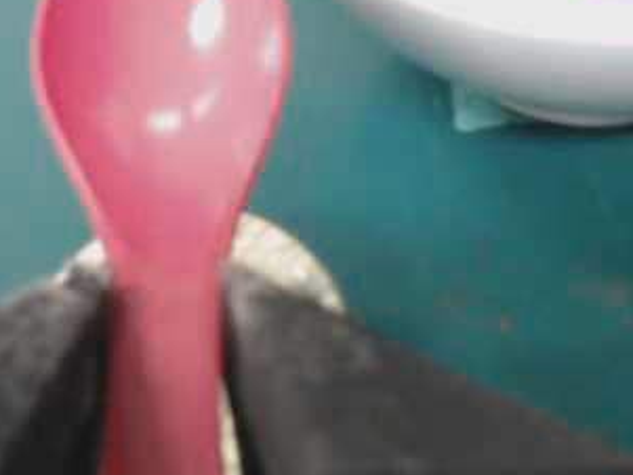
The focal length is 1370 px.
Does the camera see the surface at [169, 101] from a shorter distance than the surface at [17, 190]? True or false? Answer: true
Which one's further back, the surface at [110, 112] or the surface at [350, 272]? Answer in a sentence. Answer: In this photo, of the surface at [110, 112] and the surface at [350, 272], the more distant one is the surface at [350, 272].
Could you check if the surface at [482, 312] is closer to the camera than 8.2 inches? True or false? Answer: false
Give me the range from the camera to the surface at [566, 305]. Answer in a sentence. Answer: The surface at [566, 305] lies at roughly 11.3 inches from the camera.
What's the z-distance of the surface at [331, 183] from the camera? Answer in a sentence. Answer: Measured from the camera, the surface at [331, 183] is 12.2 inches away.
